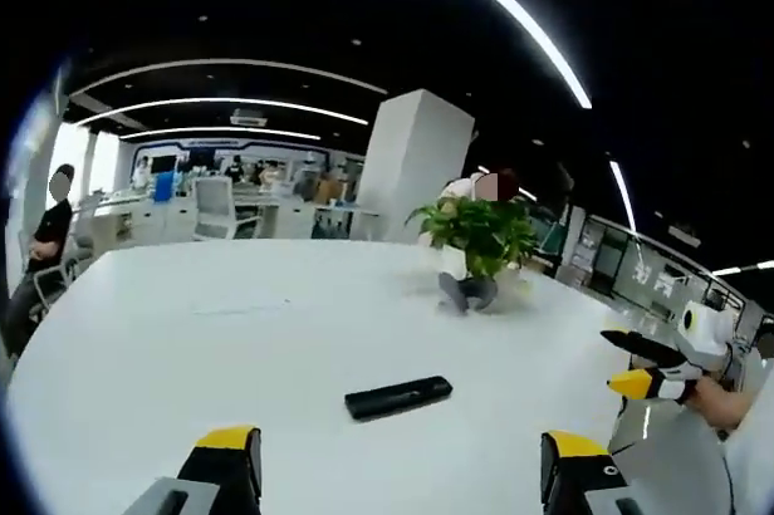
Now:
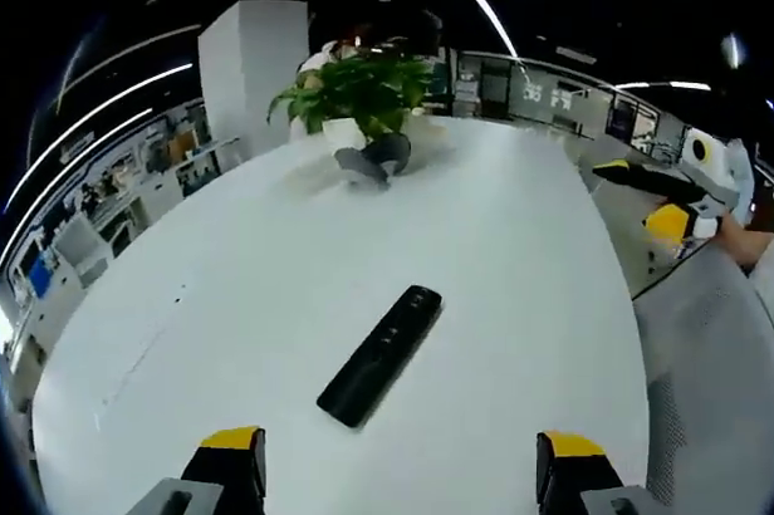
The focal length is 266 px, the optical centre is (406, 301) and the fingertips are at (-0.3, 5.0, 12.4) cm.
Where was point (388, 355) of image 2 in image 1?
[405, 400]
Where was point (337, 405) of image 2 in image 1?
[357, 405]
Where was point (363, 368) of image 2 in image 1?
[388, 397]
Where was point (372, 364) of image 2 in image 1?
[391, 398]
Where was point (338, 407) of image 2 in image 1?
[357, 407]
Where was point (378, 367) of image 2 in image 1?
[397, 401]
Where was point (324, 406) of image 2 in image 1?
[349, 400]
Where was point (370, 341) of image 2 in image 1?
[397, 387]
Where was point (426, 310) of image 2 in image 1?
[439, 393]
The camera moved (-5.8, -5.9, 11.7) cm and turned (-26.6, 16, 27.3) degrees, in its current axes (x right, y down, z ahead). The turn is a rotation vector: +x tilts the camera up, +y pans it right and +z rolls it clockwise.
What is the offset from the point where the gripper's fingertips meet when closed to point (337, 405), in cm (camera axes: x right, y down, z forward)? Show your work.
In image 1: (357, 405)
Lens distortion: small
Without the rotation = (357, 405) rotated by (26.6, -16, -27.3) degrees = (309, 311)
Shift in y = 311 − 405 = -94 px
Pixels from centre = 311 − 301 = 10 px
Depth = (focal length × move down − pixels from centre × move ahead) ÷ shift = (266 × (-5.9) − 10 × 11.7) ÷ (-94) = (-1569.4 − 117) ÷ (-94) = -1686.4 ÷ (-94) = 17.9 cm
Right of the camera ≈ -5.0 cm
Down from the camera ≈ 7.6 cm
Offset = (right, down, depth) − fingertips = (-5.0, 7.6, 17.9) − (-0.3, 5.0, 12.4) = (-4.7, 2.6, 5.5) cm
Between the fingers? no
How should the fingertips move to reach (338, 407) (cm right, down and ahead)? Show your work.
In image 1: (357, 407)
Lens distortion: small
Without the rotation = (357, 407) rotated by (26.6, -16, -27.3) degrees = (310, 313)
Shift in y = 313 − 407 = -94 px
Pixels from centre = 313 − 301 = 12 px
Depth = (focal length × move down − pixels from centre × move ahead) ÷ shift = (266 × (-5.9) − 12 × 11.7) ÷ (-94) = (-1569.4 − 140.4) ÷ (-94) = -1709.8 ÷ (-94) = 18.2 cm
Right of the camera ≈ -5.0 cm
Down from the camera ≈ 7.9 cm
Offset = (right, down, depth) − fingertips = (-5.0, 7.9, 18.2) − (-0.3, 5.0, 12.4) = (-4.7, 2.9, 5.8) cm
Between the fingers? no
